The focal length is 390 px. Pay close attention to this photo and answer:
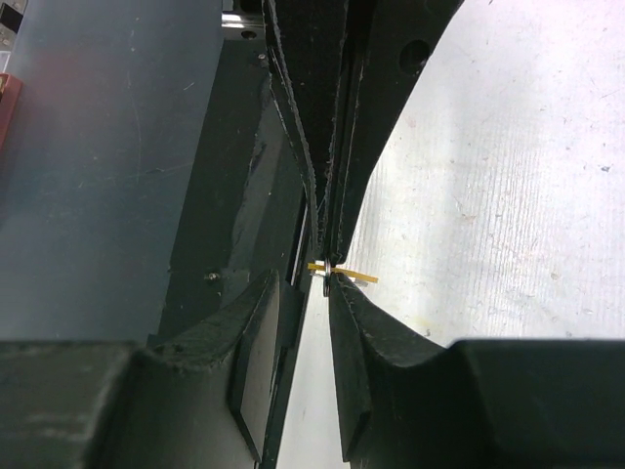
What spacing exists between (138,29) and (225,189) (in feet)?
0.90

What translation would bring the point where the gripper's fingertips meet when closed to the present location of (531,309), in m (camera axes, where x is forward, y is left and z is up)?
(0.145, -0.174, -0.040)

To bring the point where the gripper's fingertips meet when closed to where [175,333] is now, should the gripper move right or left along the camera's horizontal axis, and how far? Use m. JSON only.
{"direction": "left", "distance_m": 0.132}

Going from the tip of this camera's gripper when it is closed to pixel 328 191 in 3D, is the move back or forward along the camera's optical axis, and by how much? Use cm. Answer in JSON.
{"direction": "back", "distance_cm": 2.3}

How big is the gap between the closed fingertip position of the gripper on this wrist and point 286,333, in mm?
218

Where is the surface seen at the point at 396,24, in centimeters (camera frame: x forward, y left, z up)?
(9.3, -2.1, 5.1)

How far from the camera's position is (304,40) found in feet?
0.31

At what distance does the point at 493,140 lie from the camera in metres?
0.33

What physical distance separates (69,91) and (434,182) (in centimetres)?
48.8

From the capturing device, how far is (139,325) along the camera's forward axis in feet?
1.31

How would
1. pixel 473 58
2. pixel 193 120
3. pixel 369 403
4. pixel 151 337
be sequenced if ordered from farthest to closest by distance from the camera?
pixel 193 120 → pixel 151 337 → pixel 473 58 → pixel 369 403

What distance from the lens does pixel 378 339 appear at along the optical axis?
3.21 inches

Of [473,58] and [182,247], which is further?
[182,247]

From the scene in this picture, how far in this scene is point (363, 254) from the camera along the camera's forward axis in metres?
0.34

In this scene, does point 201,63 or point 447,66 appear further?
point 201,63

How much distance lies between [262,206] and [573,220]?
10.59 inches

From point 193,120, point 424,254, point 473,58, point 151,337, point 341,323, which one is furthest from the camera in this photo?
point 193,120

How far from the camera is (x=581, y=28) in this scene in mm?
325

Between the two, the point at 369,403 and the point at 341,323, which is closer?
the point at 369,403

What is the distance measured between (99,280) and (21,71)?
1.179 ft

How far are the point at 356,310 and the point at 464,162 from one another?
0.899 feet

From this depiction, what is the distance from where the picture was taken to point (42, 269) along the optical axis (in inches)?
18.16

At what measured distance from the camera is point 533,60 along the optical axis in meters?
0.33

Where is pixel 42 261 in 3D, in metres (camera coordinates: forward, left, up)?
(0.464, 0.327, -0.034)

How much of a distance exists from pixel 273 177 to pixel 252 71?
0.421ft

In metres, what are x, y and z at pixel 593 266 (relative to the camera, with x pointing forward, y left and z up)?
(0.287, -0.214, -0.025)

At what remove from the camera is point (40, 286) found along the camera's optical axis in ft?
1.50
